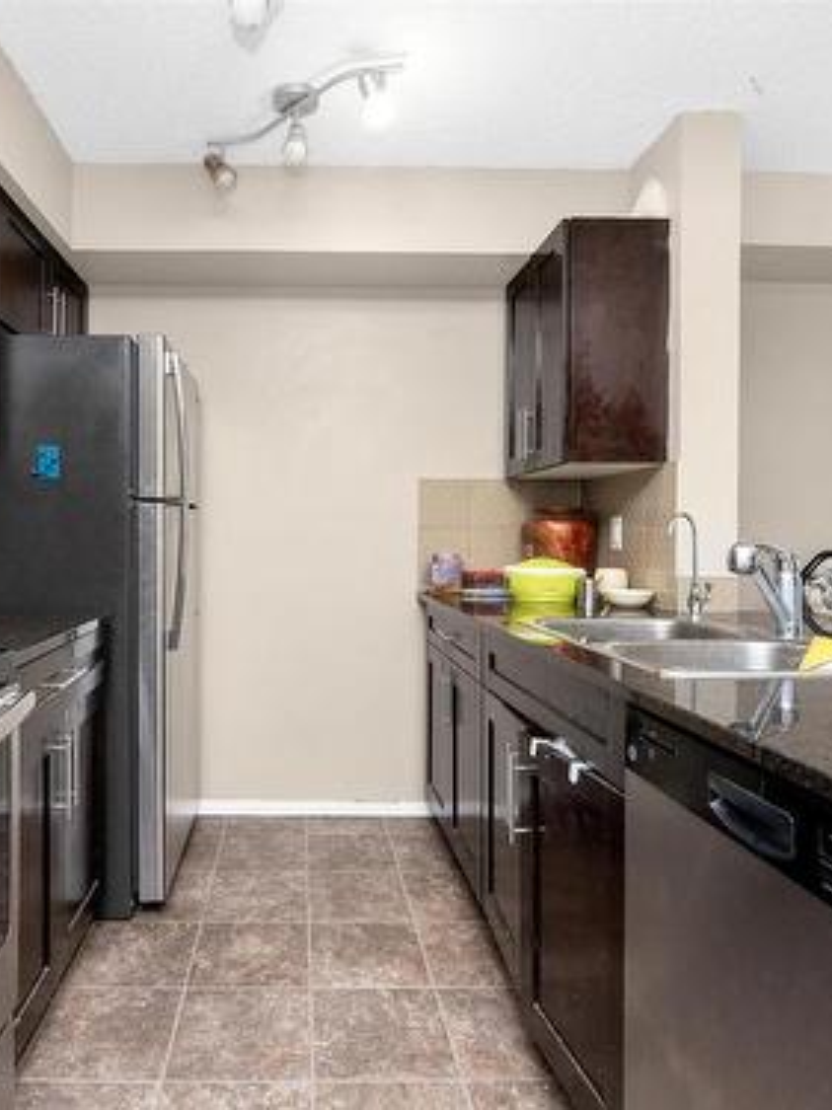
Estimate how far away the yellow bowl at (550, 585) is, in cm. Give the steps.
Opposite edges: (503, 575), (586, 578)
Physical size ≈ 27.9 cm
Size in pixels = √((586 - 503)² + (578 - 575)²) = 83 px
Focal length ≈ 770 px
Depth = focal length × physical size / size in pixels = 770 × 27.9 / 83 = 258.8 cm
